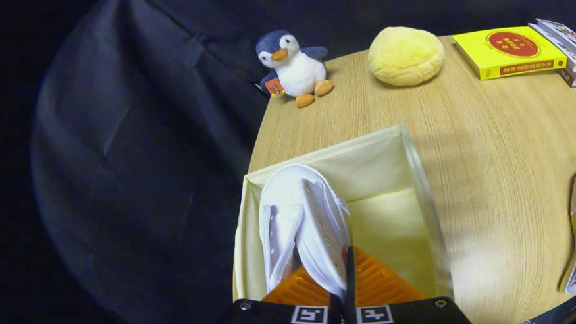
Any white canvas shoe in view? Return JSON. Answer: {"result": true}
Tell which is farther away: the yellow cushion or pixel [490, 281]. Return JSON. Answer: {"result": "yellow cushion"}
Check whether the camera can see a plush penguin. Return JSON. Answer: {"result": true}
